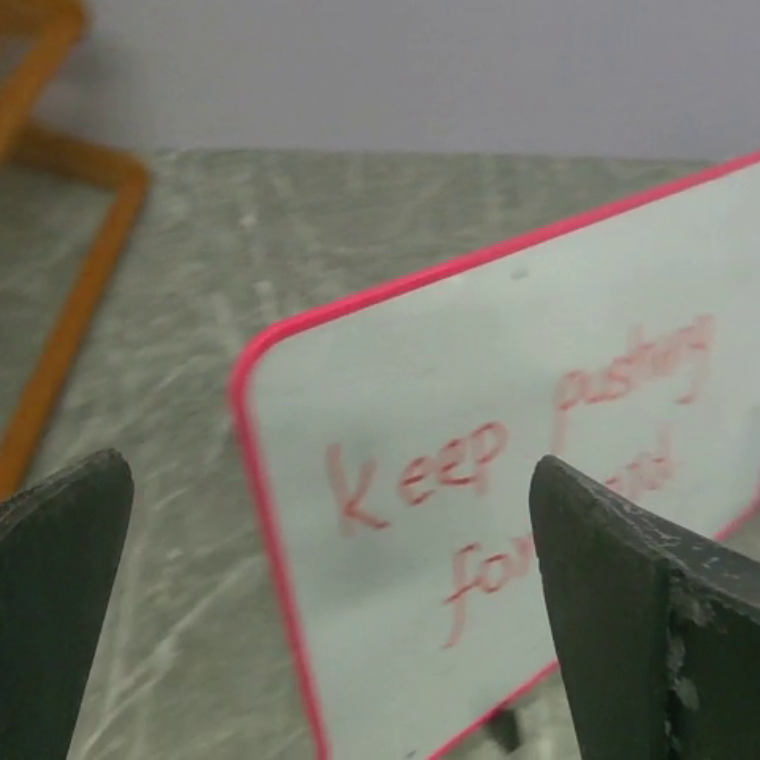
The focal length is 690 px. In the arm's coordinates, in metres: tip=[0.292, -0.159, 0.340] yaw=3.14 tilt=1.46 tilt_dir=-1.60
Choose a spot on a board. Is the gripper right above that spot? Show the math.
Board: pixel (589, 347)
Where the gripper would land: (207, 692)
Error right in the picture ≈ 0.160 m
Error up in the picture ≈ 0.142 m
Picture right, in the arm's axes = (cos(yaw), sin(yaw)) = (cos(3.14), sin(3.14)) = (-1.000, 0.002)
Picture up, in the arm's axes = (-sin(yaw), cos(yaw)) = (-0.002, -1.000)
Move = error right × picture right + error up × picture up = 0.160 × (-1.000, 0.002) + 0.142 × (-0.002, -1.000) = (-0.160, -0.142) m
Goal = tip + move = (0.292, -0.159) + (-0.160, -0.142) = (0.132, -0.301) m
Length of the move = √((-0.160)² + (-0.142)²) = 0.214 m
Lined up (within 0.02 m)? 0.214 ≥ 0.02, so no
